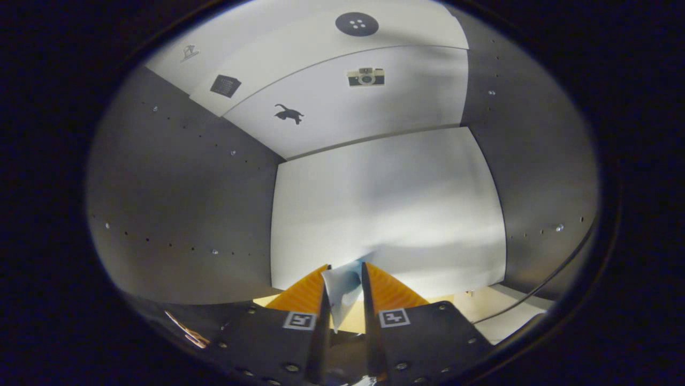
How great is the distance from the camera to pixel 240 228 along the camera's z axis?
21.8 centimetres

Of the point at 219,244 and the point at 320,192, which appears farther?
the point at 320,192

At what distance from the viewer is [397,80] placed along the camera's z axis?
16.2cm

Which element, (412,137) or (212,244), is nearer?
(212,244)

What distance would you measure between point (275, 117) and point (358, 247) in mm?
245

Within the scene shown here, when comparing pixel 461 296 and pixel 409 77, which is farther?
pixel 461 296

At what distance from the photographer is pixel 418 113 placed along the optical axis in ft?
0.718

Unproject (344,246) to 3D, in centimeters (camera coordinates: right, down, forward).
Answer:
(-0.3, 7.0, 22.3)

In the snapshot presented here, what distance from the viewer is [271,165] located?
0.299 meters

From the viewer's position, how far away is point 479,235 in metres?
0.163

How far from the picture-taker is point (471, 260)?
15.8 centimetres

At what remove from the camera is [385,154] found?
0.244 meters

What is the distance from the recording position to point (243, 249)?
0.699 feet

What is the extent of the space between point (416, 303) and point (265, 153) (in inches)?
12.90

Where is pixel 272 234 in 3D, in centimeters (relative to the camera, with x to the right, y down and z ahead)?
(-12.7, 6.7, 27.4)

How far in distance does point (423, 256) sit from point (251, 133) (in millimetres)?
335

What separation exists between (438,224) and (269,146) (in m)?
0.311

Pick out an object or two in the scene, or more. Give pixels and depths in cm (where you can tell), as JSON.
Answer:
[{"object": "round button", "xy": [357, 24]}, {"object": "cabinet", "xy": [176, 214]}, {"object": "cat silhouette", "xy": [289, 113], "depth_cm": 21.8}, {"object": "dark square", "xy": [225, 86]}]
